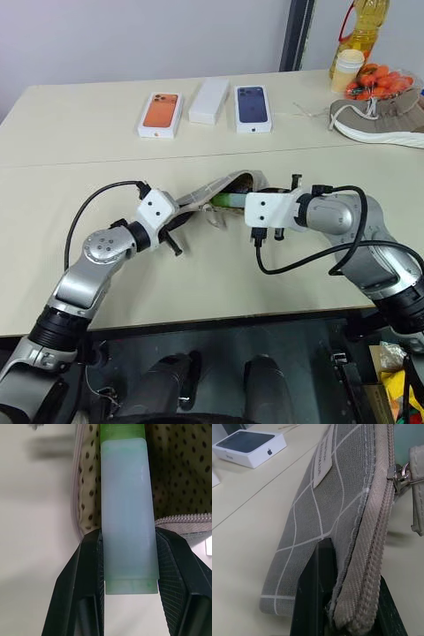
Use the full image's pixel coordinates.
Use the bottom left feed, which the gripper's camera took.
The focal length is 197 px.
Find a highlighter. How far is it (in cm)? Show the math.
Location: (127, 518)
Edges: (101, 500), (151, 497)
Size in the image = sqrt((151 - 101)^2 + (500 - 497)^2) = 50 px
Physical size ≈ 2.4 cm
Depth = focal length * physical size / size in the image = 197 * 2.4 / 50 = 9.5 cm
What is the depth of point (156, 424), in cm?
12.7
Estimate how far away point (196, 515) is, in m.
0.090
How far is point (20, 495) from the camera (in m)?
0.134
